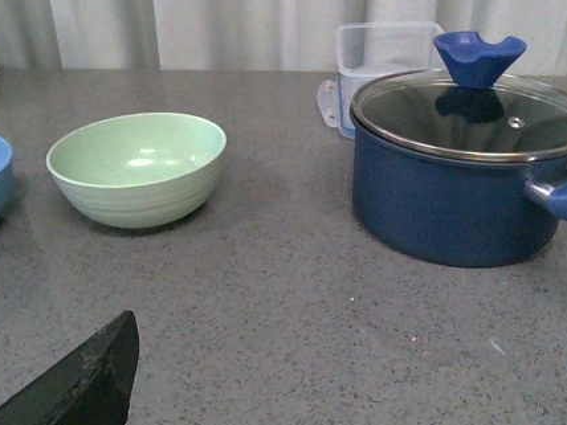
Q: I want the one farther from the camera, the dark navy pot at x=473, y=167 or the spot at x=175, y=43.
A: The spot at x=175, y=43 is further.
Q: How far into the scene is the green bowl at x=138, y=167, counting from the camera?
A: 47.2cm.
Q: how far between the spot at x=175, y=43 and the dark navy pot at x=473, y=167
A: Roughly 56.8cm in a straight line.
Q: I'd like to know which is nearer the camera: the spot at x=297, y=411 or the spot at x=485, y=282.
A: The nearer one is the spot at x=297, y=411.
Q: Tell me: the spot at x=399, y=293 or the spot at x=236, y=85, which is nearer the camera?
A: The spot at x=399, y=293, by the look of it.
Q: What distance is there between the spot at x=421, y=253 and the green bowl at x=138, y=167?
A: Around 25.8cm.
